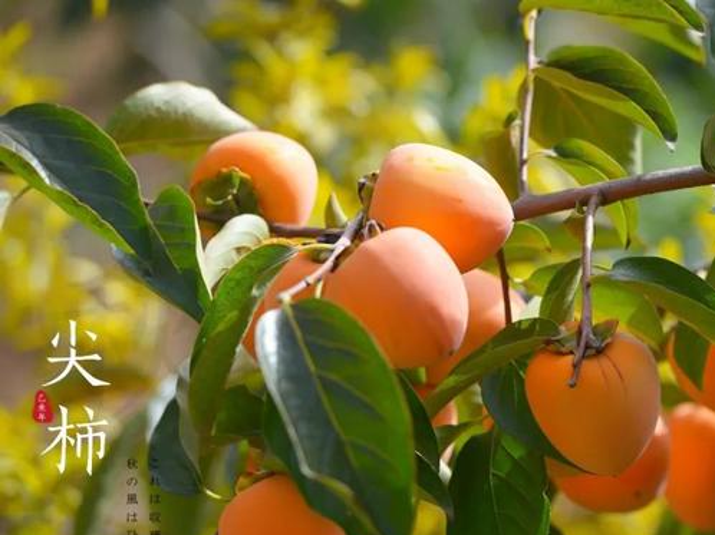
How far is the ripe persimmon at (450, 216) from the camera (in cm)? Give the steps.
Opposite edges: (380, 166), (507, 239)
Actual span ≈ 6.0 cm
Span in the image = √((507 - 380)² + (239 - 166)²) = 146 px
Focal length ≈ 3840 px
Distance = focal length · actual span / span in the image = 3840 · 6.0 / 146 = 157.8 cm
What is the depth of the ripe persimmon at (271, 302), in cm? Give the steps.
Opposite edges: (319, 263), (241, 343)
Actual span ≈ 4.5 cm
Span in the image = √((319 - 241)² + (343 - 263)²) = 112 px
Distance = focal length · actual span / span in the image = 3840 · 4.5 / 112 = 154.3 cm
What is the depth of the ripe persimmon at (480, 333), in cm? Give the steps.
Opposite edges: (427, 379), (523, 299)
Actual span ≈ 5.4 cm
Span in the image = √((523 - 427)² + (379 - 299)²) = 125 px
Distance = focal length · actual span / span in the image = 3840 · 5.4 / 125 = 165.9 cm
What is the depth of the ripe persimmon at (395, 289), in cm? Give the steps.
Opposite edges: (356, 246), (459, 348)
Actual span ≈ 5.7 cm
Span in the image = √((459 - 356)² + (348 - 246)²) = 145 px
Distance = focal length · actual span / span in the image = 3840 · 5.7 / 145 = 151.0 cm
